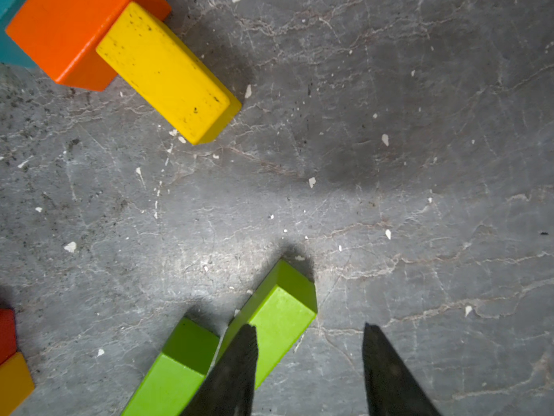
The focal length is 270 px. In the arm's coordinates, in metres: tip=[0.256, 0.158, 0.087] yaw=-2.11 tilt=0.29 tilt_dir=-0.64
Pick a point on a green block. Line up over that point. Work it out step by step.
Green block: pixel (281, 308)
Spot straight below the gripper: (313, 245)
Error right in the image ≈ -0.018 m
Error up in the image ≈ -0.022 m
Image right, in the arm's axes = (cos(yaw), sin(yaw)) = (cos(-2.11), sin(-2.11)) = (-0.513, -0.858)
Image up, in the arm's axes = (-sin(yaw), cos(yaw)) = (0.858, -0.513)
Move = error right × image right + error up × image up = -0.018 × (-0.513, -0.858) + (-0.022) × (0.858, -0.513) = (-0.010, 0.027) m
Goal = tip + move = (0.256, 0.158) + (-0.010, 0.027) = (0.246, 0.185) m
Distance to move = √((-0.010)² + 0.027²) = 0.029 m
Lined up before the move (within 0.02 m)? 0.029 ≥ 0.02, so no
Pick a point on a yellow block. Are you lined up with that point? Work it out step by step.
Yellow block: pixel (140, 48)
Spot straight below the gripper: (313, 245)
Error right in the image ≈ -0.081 m
Error up in the image ≈ 0.102 m
Image right, in the arm's axes = (cos(yaw), sin(yaw)) = (cos(-2.11), sin(-2.11)) = (-0.513, -0.858)
Image up, in the arm's axes = (-sin(yaw), cos(yaw)) = (0.858, -0.513)
Move = error right × image right + error up × image up = -0.081 × (-0.513, -0.858) + 0.102 × (0.858, -0.513) = (0.129, 0.017) m
Goal = tip + move = (0.256, 0.158) + (0.129, 0.017) = (0.385, 0.175) m
Distance to move = √(0.129² + 0.017²) = 0.130 m
Lined up (within 0.02 m)? 0.130 ≥ 0.02, so no
